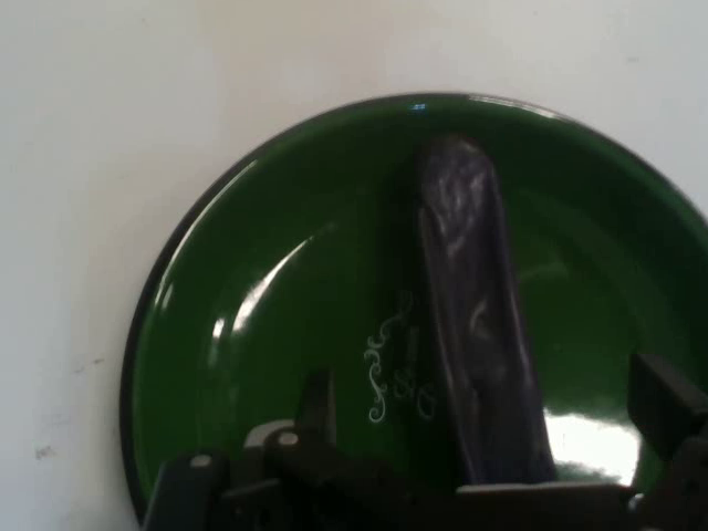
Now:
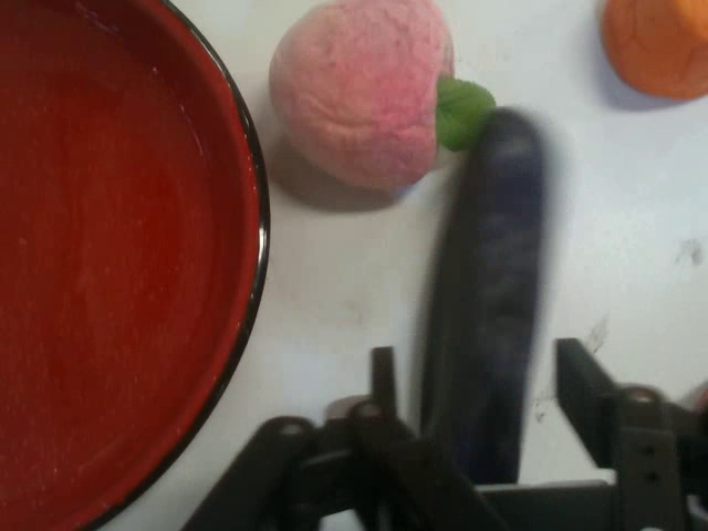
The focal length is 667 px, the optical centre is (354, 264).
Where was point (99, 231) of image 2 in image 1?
out of view
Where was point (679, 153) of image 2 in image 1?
out of view
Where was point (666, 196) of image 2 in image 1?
out of view
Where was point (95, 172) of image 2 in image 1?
out of view
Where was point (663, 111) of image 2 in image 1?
out of view
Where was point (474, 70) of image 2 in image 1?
out of view
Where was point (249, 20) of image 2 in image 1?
out of view
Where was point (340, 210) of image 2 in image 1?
out of view
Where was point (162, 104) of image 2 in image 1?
out of view
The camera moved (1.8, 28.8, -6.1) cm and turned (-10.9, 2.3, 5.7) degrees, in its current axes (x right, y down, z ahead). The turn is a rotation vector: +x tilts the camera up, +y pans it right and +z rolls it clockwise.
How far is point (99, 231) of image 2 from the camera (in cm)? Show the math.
Same point in image 1: out of view, so can't triangulate
Depth ≈ 26.9 cm
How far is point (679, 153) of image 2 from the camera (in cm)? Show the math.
Same point in image 1: out of view, so can't triangulate
Depth ≈ 28.8 cm
